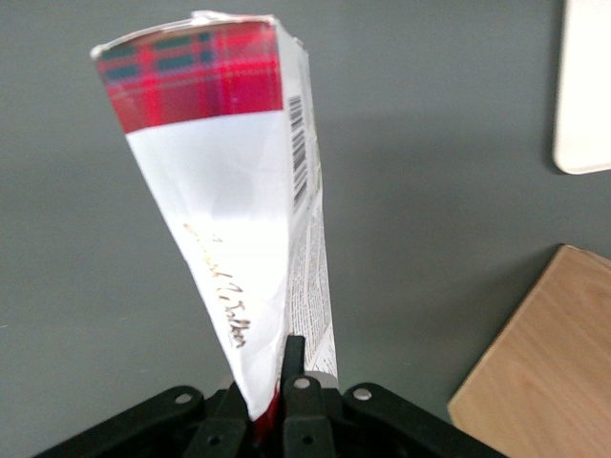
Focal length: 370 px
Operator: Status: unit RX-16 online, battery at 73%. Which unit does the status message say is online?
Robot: The status message says unit RX-16 is online.
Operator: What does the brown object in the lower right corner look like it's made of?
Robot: Wood, or something with a wood-grain finish.
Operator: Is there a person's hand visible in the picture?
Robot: No, there is no hand visible in the picture.
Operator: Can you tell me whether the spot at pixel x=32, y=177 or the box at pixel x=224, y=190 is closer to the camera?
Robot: The box at pixel x=224, y=190.
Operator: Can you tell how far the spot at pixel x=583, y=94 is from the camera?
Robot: Approx. 451 mm.
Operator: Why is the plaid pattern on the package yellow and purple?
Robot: The plaid on the package is actually mostly red with dark green, not yellow and purple.
